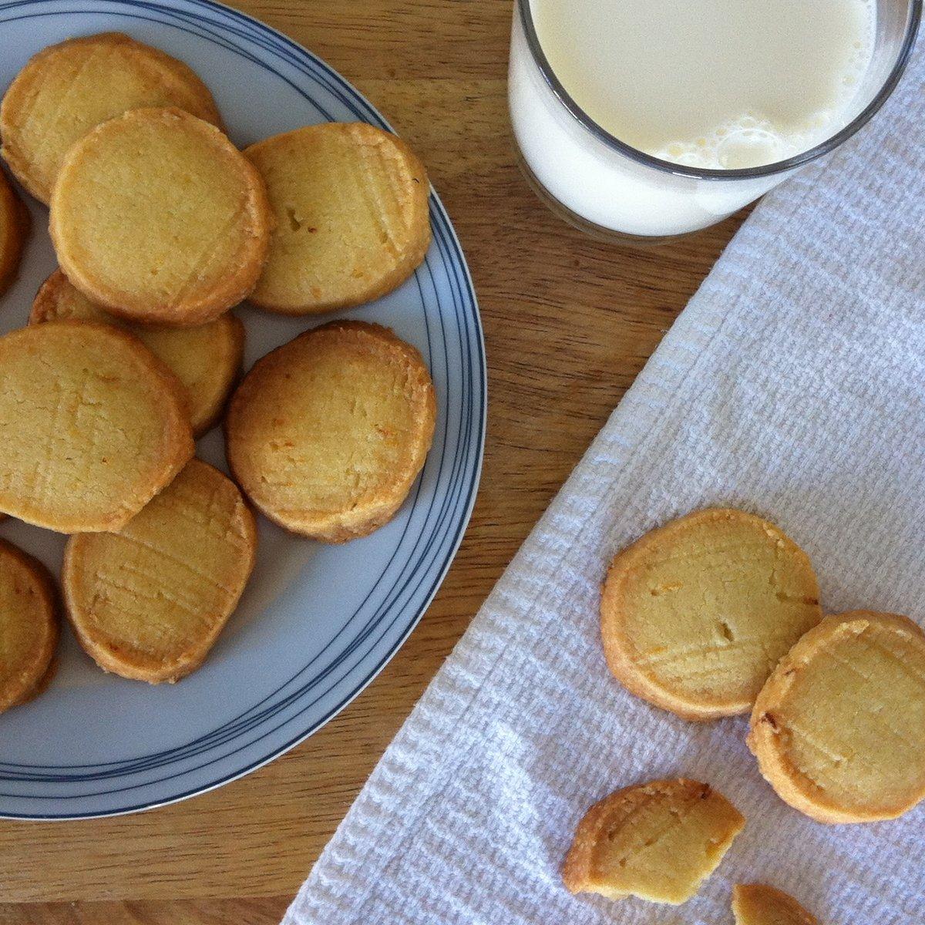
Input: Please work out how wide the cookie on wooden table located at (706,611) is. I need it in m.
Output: 0.052 m.
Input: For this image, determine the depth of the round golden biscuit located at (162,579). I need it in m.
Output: 0.340 m.
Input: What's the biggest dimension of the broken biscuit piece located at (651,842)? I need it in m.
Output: 0.044 m.
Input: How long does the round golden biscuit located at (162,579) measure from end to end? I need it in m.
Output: 0.051 m.
